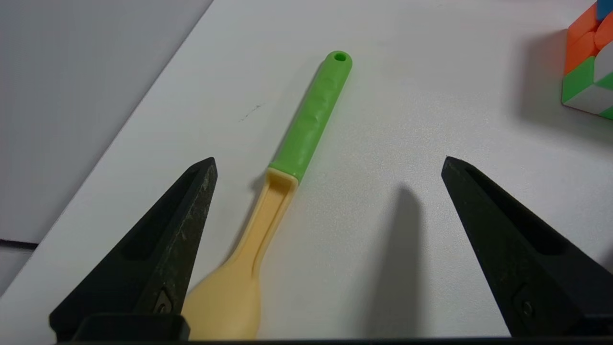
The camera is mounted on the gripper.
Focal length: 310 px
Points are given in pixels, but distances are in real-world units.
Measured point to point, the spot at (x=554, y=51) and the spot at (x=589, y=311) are 0.167 m apart.
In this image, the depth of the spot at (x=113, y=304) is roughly 0.061 m.
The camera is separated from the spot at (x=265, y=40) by 0.169 m.
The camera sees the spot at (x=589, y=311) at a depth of 0.061 m.
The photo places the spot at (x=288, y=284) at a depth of 0.128 m.
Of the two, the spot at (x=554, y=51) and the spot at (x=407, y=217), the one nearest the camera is the spot at (x=407, y=217).
